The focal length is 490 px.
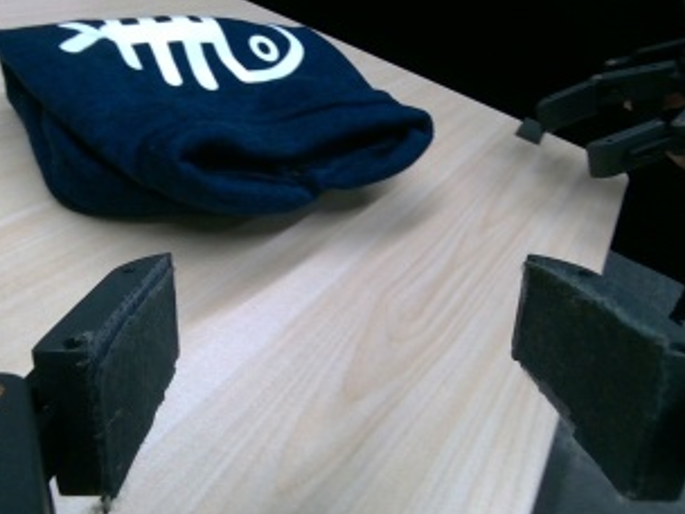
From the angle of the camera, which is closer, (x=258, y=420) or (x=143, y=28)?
(x=258, y=420)

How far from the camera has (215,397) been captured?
0.164 m

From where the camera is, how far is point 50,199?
0.215m

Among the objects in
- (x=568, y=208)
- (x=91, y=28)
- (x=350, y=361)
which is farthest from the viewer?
(x=568, y=208)

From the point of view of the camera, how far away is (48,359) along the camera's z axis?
6.3 cm

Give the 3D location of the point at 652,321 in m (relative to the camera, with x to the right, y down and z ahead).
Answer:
(0.045, 0.009, 0.075)

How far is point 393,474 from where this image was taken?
0.162 meters

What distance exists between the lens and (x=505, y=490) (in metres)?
0.169

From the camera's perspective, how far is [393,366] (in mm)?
196

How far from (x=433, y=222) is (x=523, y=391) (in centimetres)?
11.1

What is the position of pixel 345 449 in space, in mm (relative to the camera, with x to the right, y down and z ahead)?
(1, 64, 164)

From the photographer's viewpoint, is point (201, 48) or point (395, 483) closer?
point (395, 483)

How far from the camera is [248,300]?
202 mm

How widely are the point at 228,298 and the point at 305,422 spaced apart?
61 millimetres

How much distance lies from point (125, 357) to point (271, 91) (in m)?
0.229

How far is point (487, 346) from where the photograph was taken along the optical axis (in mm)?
219

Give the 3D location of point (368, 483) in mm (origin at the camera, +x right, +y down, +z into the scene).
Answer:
(8, 73, 157)

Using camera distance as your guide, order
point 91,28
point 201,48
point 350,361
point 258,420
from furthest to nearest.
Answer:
point 201,48 → point 91,28 → point 350,361 → point 258,420

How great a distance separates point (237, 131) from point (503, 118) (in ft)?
1.001

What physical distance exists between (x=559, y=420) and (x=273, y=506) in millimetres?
117

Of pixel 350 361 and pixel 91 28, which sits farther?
pixel 91 28

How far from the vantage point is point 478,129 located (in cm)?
40.7
